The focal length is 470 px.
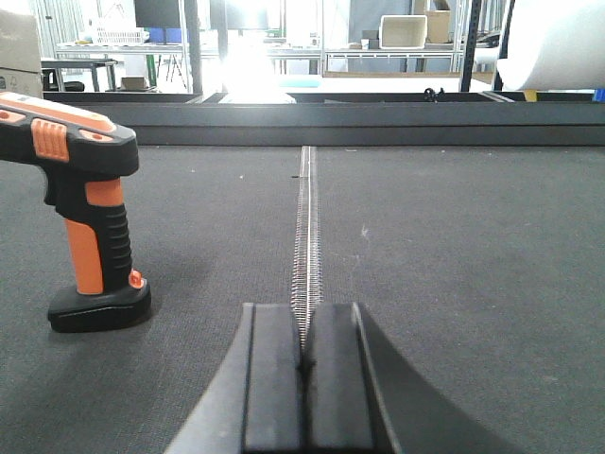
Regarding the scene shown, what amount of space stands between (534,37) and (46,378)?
1.432 metres

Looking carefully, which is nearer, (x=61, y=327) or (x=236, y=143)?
(x=61, y=327)

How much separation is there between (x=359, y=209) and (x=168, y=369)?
359 mm

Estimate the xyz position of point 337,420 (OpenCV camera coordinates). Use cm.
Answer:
(0.6, 3.5, 8.1)

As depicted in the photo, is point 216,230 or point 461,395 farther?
point 216,230

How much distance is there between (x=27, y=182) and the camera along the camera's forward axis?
0.740 metres

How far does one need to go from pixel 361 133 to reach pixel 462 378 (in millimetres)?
675

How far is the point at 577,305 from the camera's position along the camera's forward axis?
417mm

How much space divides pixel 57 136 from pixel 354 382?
0.300 m

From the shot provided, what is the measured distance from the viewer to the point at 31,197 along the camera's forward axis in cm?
67.5

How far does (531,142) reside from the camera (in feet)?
3.089

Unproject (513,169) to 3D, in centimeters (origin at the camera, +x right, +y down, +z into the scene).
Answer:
(35.3, -7.2, 79.2)

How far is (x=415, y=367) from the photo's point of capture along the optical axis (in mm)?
344

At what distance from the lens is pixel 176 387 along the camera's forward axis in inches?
12.67

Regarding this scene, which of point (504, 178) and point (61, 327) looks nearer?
point (61, 327)

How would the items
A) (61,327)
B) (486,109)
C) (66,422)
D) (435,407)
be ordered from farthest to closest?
(486,109), (61,327), (66,422), (435,407)

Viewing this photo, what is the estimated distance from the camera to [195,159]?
2.829 feet

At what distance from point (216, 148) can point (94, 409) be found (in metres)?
0.691

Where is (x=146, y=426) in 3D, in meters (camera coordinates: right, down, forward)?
(-0.095, 0.130, 0.291)

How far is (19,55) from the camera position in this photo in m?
1.087

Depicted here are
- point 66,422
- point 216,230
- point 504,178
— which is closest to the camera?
point 66,422

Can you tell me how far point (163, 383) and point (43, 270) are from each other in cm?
22.7

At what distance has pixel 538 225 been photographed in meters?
0.580
